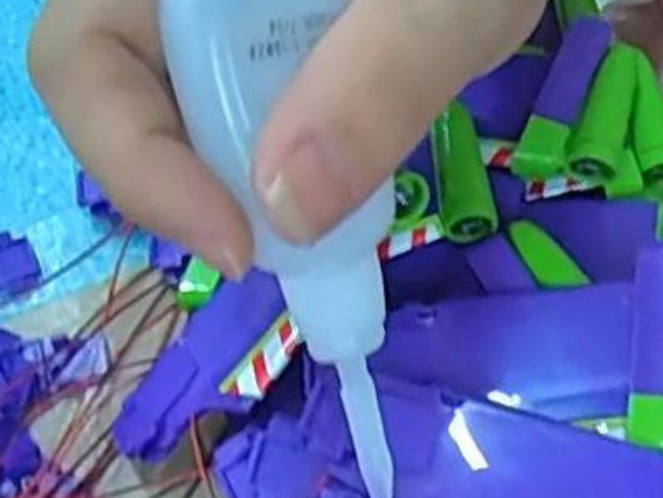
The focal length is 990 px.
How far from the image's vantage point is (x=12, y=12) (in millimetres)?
311

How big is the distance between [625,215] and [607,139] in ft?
0.060

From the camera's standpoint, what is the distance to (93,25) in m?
0.142

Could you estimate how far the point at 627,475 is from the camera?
190 millimetres

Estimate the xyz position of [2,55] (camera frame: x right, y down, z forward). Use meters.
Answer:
(-0.103, -0.061, 0.302)

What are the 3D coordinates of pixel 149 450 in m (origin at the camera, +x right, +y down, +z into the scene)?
(-0.042, 0.047, 0.229)

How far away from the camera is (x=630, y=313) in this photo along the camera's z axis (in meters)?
0.207

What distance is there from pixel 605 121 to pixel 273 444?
10.9cm

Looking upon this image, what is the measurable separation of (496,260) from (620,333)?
31 millimetres

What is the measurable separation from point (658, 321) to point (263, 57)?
0.106m

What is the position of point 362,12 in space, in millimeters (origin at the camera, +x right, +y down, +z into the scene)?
(5, -36, 148)

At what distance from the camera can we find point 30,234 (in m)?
0.273

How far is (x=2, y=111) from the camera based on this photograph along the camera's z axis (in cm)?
29.1

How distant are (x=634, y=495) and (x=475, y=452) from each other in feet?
0.098

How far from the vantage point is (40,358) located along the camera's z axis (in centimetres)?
25.1

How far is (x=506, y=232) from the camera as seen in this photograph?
0.746 feet

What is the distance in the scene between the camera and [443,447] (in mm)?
197

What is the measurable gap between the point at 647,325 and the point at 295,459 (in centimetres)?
7.7
